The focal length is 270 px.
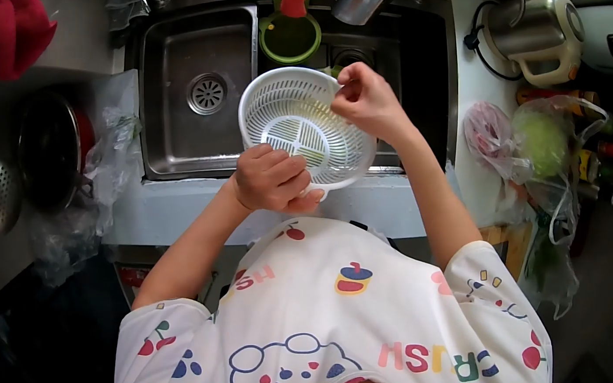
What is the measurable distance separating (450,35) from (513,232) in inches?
19.63

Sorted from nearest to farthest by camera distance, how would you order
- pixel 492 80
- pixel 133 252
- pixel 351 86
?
1. pixel 351 86
2. pixel 492 80
3. pixel 133 252

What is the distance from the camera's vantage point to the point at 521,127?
0.41m

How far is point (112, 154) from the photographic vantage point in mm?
391

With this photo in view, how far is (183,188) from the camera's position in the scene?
0.48 metres

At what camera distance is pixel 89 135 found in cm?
42.4

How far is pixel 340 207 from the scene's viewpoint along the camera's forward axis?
0.51 metres

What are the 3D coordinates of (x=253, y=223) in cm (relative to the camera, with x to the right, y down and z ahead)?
(-10.1, 6.0, 50.6)

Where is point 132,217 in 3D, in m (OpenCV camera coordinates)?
(-0.375, 0.051, 0.491)

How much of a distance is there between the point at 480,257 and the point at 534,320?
123mm

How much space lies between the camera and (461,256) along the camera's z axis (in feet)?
1.05

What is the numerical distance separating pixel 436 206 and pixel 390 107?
14.9 centimetres

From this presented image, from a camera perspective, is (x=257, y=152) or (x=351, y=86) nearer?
(x=257, y=152)

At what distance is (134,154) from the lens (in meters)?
0.45

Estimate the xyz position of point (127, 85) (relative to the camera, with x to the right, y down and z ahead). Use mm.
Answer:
(-366, -225, 432)

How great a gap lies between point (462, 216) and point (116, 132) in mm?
596

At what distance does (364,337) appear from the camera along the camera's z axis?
224 mm

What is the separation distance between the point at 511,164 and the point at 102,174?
737mm

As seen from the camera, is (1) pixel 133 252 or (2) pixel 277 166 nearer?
(2) pixel 277 166

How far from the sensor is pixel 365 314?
247 millimetres

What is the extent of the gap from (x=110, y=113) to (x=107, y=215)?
0.641 ft

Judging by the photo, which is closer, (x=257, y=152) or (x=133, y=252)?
(x=257, y=152)

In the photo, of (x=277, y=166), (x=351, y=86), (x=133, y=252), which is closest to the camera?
(x=277, y=166)
